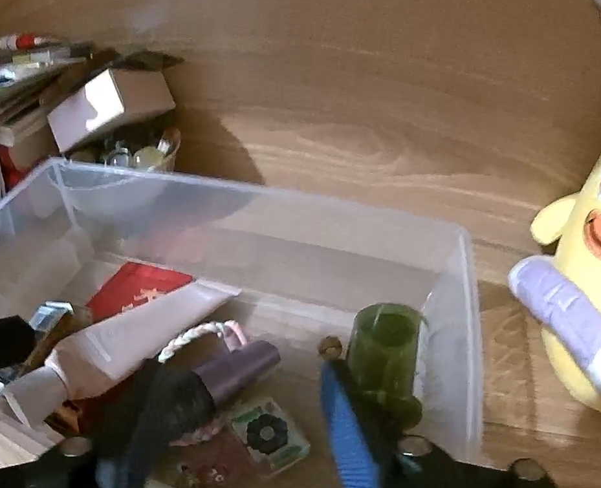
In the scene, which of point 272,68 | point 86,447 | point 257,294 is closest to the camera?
point 86,447

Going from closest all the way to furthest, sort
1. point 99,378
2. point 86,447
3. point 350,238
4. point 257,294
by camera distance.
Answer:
point 86,447
point 99,378
point 350,238
point 257,294

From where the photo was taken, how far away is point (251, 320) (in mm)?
231

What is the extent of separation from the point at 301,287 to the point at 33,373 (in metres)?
0.155

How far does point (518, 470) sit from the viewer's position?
67 millimetres

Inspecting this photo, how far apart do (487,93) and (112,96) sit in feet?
0.817

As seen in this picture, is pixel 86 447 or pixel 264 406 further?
pixel 264 406

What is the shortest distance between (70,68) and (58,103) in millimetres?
30

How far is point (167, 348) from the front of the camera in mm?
181

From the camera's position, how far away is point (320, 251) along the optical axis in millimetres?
218

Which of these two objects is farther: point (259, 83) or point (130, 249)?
point (259, 83)

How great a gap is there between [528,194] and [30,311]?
359mm

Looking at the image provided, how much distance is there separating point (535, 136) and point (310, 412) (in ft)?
0.764

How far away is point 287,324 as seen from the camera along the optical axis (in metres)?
0.231

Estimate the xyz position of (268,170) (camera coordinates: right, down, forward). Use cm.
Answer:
(-2.5, -5.9, 32.0)

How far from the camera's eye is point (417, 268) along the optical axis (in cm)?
20.8

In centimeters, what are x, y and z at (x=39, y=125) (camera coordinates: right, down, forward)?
(-19.5, -9.6, 24.9)

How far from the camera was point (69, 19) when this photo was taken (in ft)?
0.882

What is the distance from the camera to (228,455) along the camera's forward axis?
166 mm

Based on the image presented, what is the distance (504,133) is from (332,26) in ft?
0.447

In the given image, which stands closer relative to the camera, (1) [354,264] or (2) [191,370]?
(2) [191,370]

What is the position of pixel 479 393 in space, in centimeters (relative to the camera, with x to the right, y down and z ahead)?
(6.4, 5.0, 12.2)

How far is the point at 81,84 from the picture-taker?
23.3 cm
